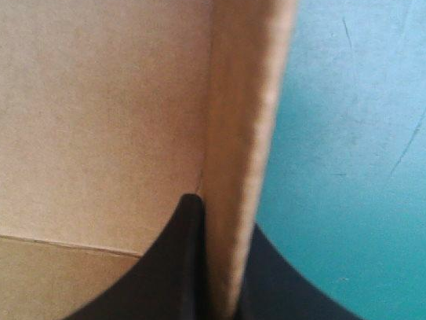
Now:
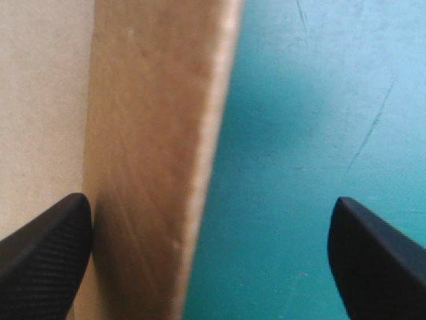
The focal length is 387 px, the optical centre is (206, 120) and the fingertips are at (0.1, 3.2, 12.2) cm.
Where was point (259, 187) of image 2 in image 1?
[303, 192]
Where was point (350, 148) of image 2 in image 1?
[391, 156]
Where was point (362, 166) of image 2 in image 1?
[402, 173]
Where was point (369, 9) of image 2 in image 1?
[410, 27]
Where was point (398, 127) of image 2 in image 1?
out of view
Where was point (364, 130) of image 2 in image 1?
[405, 139]
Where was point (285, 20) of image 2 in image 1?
[332, 36]
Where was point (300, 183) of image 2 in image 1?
[343, 189]
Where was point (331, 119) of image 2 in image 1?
[374, 128]
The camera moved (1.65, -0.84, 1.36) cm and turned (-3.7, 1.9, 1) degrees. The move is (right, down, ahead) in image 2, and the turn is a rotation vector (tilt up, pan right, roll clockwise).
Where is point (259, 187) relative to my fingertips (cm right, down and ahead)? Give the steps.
Match in image 1: (303, 192)
Lens distortion: small
Without the rotation = (303, 192) rotated by (3.7, -1.9, -1) degrees = (290, 164)
Shift in x = 290 − 259 = 31 px
Pixels from centre = 290 − 206 = 84 px
Depth = (focal length × move right − pixels from centre × move ahead) / shift = (387 × 1.65 − 84 × 1.36) / 31 = (638.55 − 114.24) / 31 = 524.31 / 31 = 16.9 cm
Right of the camera = (x − centre x) × depth / focal length = (259 − 206) × 16.9 / 387 = 2.3 cm
Down from the camera = (y − centre y) × depth / focal length = (187 − 120) × 16.9 / 387 = 2.9 cm
Offset = (right, down, depth) − fingertips = (2.3, 2.9, 16.9) − (0.1, 3.2, 12.2) = (2.2, -0.3, 4.7) cm
Would the fingertips close on that exact spot? no
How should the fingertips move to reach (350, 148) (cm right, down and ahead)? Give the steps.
Match in image 1: (391, 156)
Lens distortion: small
Without the rotation = (391, 156) rotated by (3.7, -1.9, -1) degrees = (375, 127)
Shift in x = 375 − 350 = 25 px
Pixels from centre = 375 − 206 = 169 px
Depth = (focal length × move right − pixels from centre × move ahead) / shift = (387 × 1.65 − 169 × 1.36) / 25 = (638.55 − 229.84) / 25 = 408.71 / 25 = 16.3 cm
Right of the camera = (x − centre x) × depth / focal length = (350 − 206) × 16.3 / 387 = 6.1 cm
Down from the camera = (y − centre y) × depth / focal length = (148 − 120) × 16.3 / 387 = 1.2 cm
Offset = (right, down, depth) − fingertips = (6.1, 1.2, 16.3) − (0.1, 3.2, 12.2) = (6.0, -2.0, 4.1) cm
Would the fingertips close on that exact spot? no
